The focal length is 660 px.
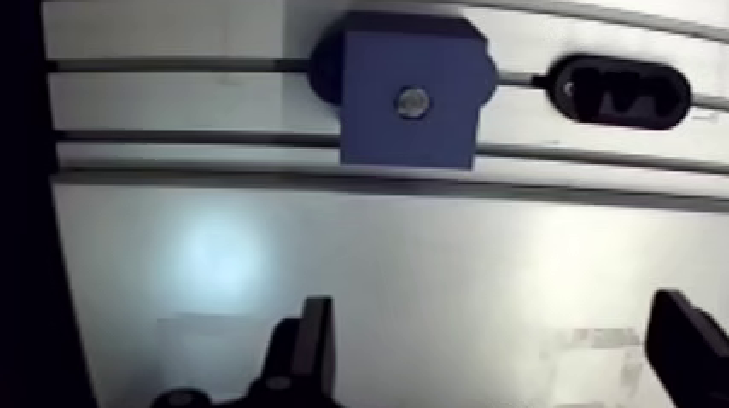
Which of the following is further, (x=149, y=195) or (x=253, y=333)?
(x=253, y=333)

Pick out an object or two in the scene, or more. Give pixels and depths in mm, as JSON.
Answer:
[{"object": "table", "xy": [221, 262], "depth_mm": 453}]

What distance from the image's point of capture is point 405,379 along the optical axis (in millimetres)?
504

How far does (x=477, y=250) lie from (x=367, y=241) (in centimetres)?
7.7

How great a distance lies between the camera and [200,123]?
16.59 inches

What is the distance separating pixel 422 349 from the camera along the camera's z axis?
0.491 metres

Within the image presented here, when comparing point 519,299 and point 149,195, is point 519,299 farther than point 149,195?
Yes

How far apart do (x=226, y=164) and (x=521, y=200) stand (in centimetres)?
20.2

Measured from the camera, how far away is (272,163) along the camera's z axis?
43.6 centimetres

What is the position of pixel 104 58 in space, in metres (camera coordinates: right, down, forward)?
(-0.173, -0.098, 0.406)

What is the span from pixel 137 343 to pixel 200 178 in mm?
151

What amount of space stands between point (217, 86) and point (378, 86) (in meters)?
0.123

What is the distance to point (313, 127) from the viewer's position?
0.424 meters

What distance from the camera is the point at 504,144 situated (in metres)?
0.436

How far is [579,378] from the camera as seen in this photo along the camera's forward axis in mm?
509

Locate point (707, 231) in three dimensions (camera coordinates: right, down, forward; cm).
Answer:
(26.1, 1.9, 45.1)

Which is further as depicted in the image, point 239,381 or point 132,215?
point 239,381

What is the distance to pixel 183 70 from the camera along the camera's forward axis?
0.407 m
